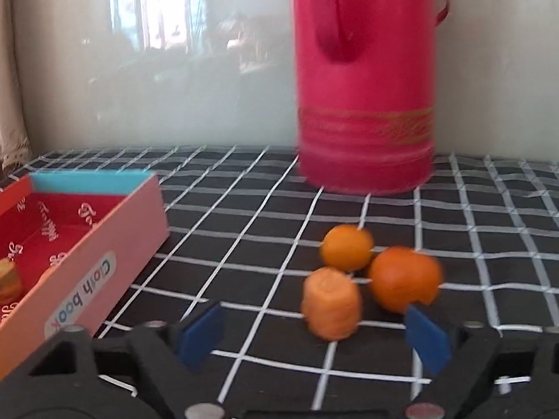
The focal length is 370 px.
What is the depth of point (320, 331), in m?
0.190
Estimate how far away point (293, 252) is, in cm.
26.6
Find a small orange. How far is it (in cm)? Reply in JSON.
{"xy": [347, 248], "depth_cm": 23.0}
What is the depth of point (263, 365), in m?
0.179
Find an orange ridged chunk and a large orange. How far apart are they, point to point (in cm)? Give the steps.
Orange ridged chunk: at (332, 303), depth ≈ 18.7 cm
Large orange: at (402, 285), depth ≈ 18.9 cm
Difference across the image ≈ 3.8 cm
Depth difference = 18.9 - 18.7 = 0.2 cm
Straight-line distance = √(difference across the image² + depth difference²) = √(3.8² + 0.2²) = 3.8 cm
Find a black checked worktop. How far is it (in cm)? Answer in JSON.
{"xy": [550, 279], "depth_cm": 21.9}
